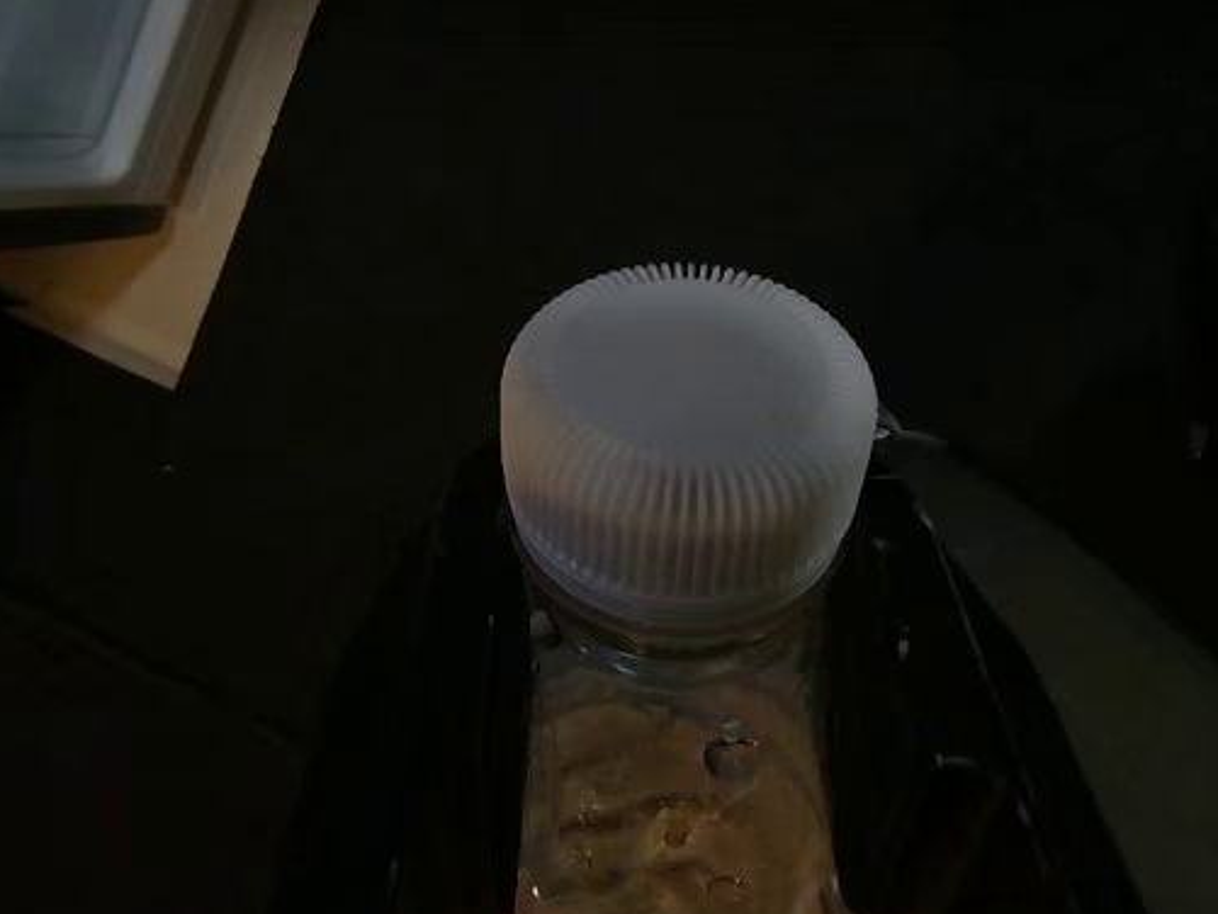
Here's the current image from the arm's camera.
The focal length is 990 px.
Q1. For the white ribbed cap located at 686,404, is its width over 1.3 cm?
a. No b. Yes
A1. b. Yes

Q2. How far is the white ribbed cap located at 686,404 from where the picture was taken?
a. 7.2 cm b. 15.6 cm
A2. a. 7.2 cm

